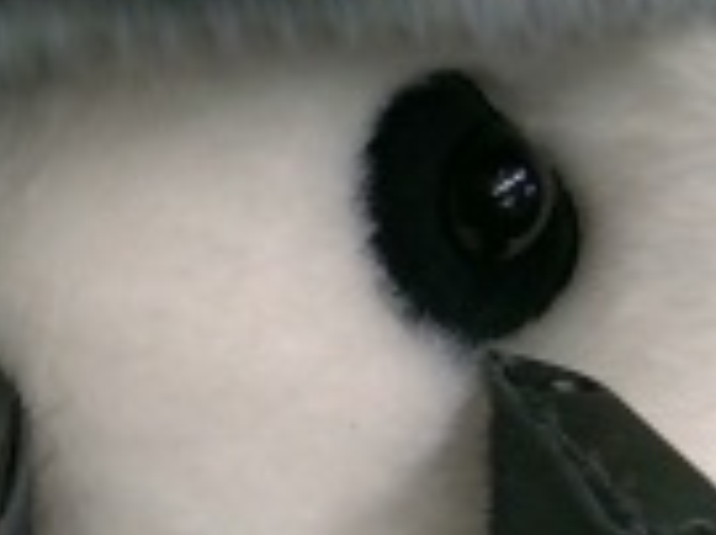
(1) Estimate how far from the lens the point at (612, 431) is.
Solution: 0.090 m
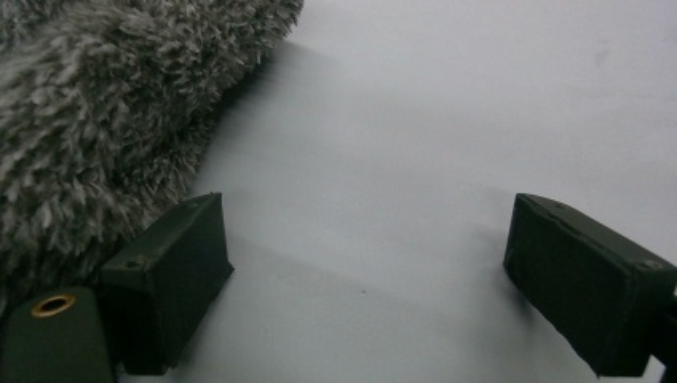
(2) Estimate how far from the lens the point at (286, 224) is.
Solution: 0.109 m
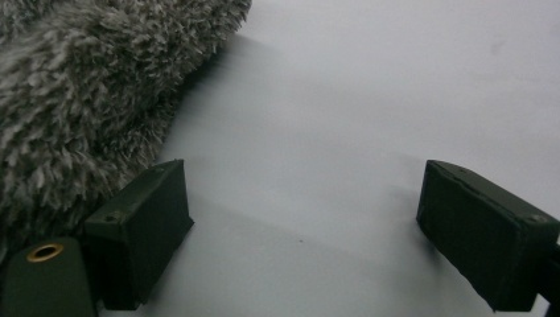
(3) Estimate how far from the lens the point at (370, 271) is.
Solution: 0.095 m
